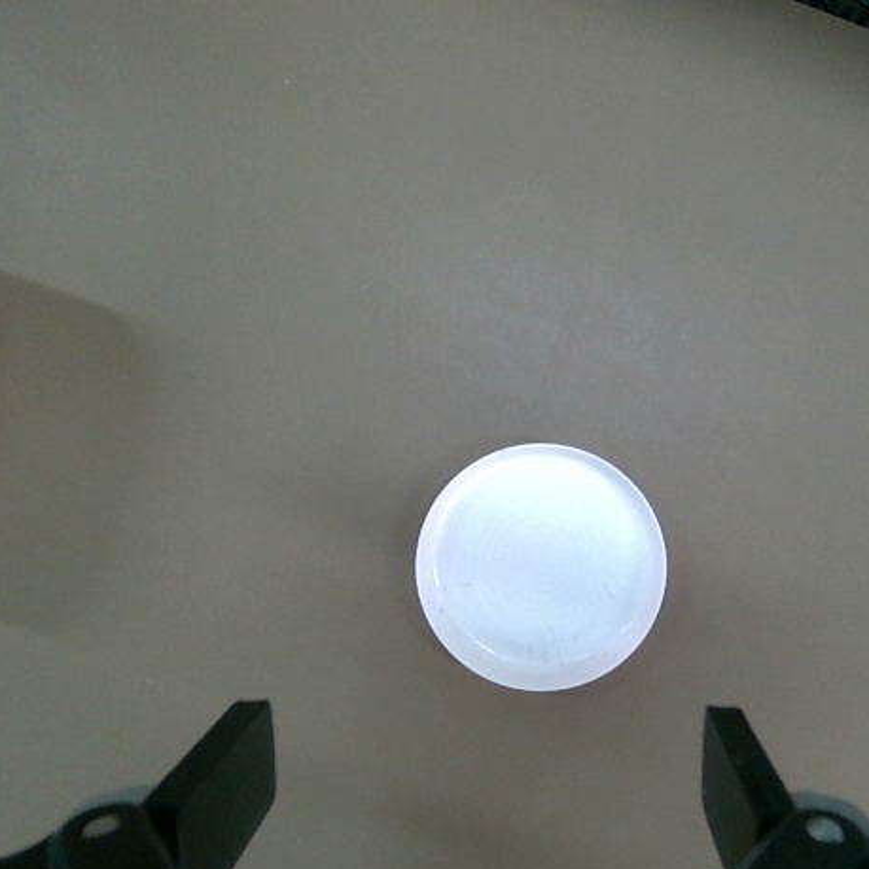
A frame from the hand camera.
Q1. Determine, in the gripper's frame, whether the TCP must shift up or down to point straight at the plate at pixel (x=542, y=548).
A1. down

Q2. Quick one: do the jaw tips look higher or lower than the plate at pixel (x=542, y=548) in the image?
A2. lower

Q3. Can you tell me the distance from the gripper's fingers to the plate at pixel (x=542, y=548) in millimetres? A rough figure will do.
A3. 391 mm

